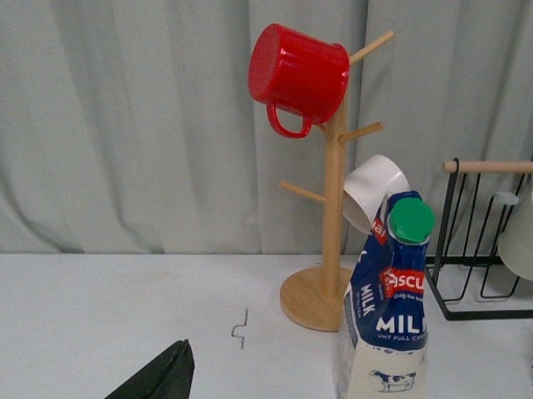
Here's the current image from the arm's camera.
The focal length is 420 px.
### Which of the cap @ (412, 216) or the cup @ (298, 72) would need the larger backdrop to be photographed in full?
the cup

### To place a cup beside the cap @ (412, 216) on the side away from the cup @ (298, 72), should it go right or left of the cap @ (412, 216) in the image?
right

### Which would leave less of the scene visible when the robot holds it up to its camera, the cup @ (298, 72) or the cap @ (412, 216)?
the cup

### Suppose the cap @ (412, 216) gets packed so it sits right over the cup @ (298, 72). In the photo, does the cap @ (412, 216) move left or right?
left

### Scanning the photo bottom row first and moving up, which gets encountered earlier, the cap @ (412, 216) or the cup @ (298, 72)?
the cap

